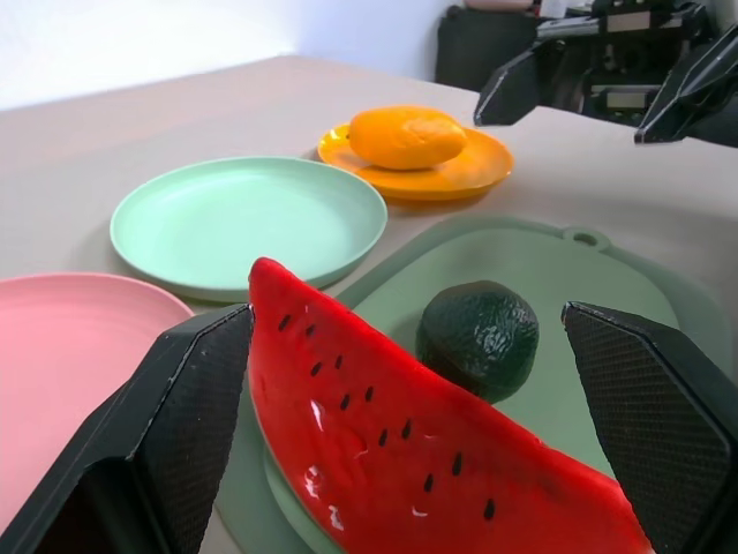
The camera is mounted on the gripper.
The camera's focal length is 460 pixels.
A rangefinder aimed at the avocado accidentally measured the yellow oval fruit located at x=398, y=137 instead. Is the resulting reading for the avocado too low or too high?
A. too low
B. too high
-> B. too high
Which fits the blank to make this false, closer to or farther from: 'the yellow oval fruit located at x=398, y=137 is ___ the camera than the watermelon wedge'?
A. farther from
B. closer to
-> B. closer to
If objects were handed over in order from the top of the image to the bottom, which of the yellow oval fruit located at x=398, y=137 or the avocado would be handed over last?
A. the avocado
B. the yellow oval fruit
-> A. the avocado
